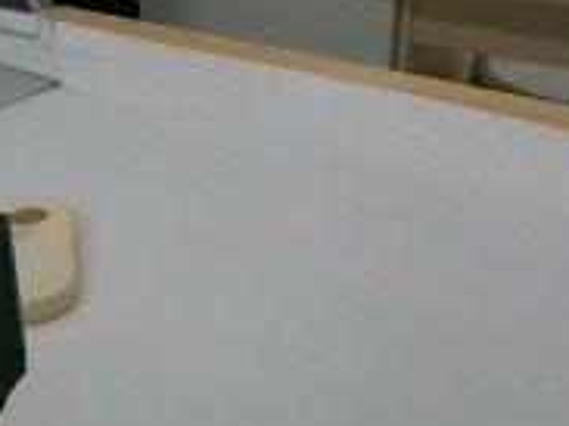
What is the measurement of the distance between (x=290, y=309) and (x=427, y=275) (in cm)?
6.2

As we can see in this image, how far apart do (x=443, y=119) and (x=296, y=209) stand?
0.14 metres

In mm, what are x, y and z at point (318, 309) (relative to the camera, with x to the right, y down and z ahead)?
(13, 37, 263)

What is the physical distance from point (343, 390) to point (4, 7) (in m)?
0.33

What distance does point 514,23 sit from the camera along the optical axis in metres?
1.42

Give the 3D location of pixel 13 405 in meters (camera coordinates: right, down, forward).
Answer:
(-0.088, 0.063, 0.220)

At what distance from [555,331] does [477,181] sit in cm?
11.6

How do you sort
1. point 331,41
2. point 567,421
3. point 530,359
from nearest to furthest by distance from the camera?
point 567,421 < point 530,359 < point 331,41

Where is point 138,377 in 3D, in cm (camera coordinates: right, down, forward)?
(-5.0, 5.6, 23.1)

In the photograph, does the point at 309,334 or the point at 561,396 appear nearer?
the point at 561,396

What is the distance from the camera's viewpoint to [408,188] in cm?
34.5

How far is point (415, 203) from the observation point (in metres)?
0.33

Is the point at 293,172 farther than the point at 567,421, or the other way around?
the point at 293,172

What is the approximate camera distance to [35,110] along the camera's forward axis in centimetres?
43.1

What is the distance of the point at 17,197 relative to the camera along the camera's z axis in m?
0.34

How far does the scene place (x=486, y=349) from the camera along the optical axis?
0.24 metres

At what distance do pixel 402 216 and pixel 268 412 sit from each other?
0.14 meters

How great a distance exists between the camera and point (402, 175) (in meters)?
0.36

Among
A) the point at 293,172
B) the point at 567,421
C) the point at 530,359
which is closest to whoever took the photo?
the point at 567,421

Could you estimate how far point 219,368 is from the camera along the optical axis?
0.771ft

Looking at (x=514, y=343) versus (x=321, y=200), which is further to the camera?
(x=321, y=200)

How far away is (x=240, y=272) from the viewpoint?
0.28 metres

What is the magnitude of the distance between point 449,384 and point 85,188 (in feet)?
0.68
